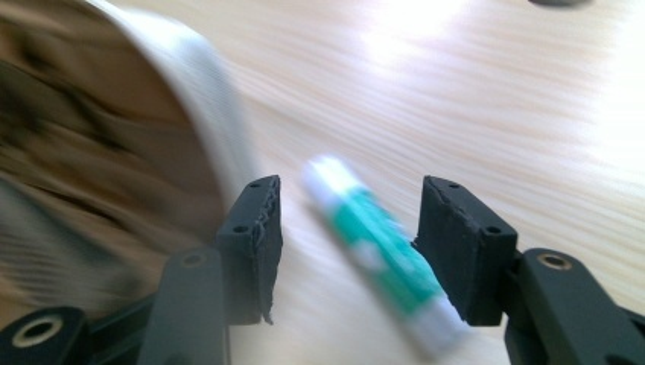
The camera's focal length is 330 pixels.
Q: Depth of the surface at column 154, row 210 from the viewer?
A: roughly 18.7 centimeters
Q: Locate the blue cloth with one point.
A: not in view
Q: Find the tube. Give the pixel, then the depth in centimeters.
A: column 376, row 244, 13.9 centimeters
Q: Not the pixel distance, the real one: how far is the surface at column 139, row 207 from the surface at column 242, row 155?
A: roughly 10.8 centimeters
